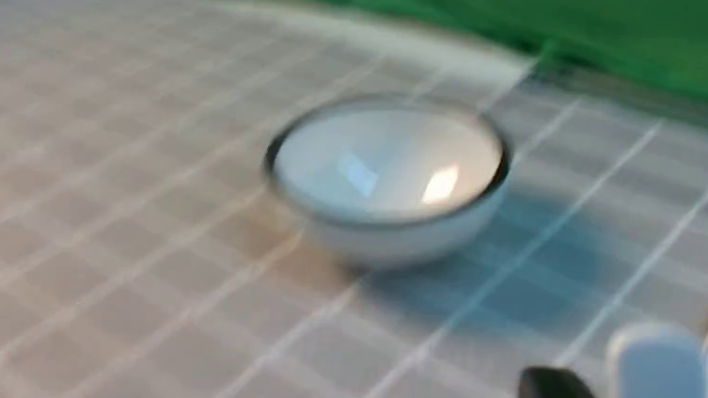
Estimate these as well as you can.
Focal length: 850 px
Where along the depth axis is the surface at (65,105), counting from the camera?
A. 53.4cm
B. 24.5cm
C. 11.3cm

A

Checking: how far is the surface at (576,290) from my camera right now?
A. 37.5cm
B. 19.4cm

A

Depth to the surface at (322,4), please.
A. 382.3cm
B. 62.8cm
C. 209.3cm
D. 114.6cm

B

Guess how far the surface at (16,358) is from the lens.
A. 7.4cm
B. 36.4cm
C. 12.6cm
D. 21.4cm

B

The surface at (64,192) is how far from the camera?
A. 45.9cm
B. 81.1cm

A

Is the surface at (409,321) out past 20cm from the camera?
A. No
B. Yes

B

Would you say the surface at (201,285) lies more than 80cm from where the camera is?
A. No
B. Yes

A

